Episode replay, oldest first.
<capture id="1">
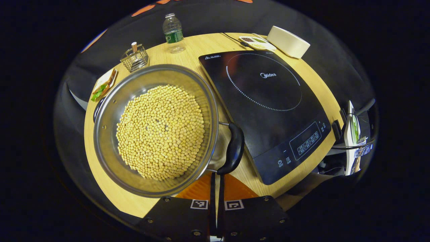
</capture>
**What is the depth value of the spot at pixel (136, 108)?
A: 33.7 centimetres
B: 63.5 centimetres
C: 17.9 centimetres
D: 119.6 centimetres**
C

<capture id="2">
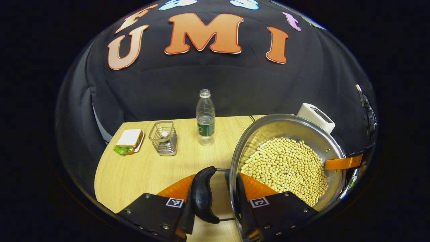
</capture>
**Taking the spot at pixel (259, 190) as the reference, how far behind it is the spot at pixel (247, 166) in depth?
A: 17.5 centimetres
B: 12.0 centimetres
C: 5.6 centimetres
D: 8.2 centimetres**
D

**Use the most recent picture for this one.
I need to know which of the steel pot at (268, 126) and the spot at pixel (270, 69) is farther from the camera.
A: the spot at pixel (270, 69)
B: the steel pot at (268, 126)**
A

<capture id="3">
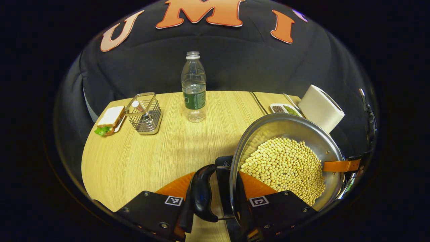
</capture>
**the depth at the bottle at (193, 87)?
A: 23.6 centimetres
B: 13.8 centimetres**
A

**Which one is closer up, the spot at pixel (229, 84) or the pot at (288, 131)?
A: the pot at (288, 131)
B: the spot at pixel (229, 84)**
A

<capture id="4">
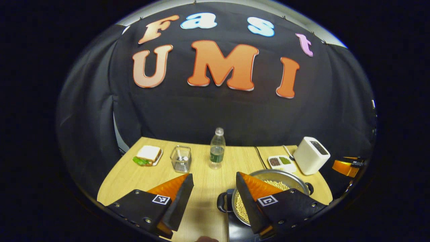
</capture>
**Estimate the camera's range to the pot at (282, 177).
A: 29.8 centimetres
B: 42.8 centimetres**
A

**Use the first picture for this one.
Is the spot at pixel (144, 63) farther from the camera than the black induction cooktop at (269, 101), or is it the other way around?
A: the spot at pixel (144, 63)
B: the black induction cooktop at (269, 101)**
A

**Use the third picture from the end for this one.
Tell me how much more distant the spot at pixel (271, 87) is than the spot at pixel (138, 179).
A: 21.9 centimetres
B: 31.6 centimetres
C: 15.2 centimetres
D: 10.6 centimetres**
B

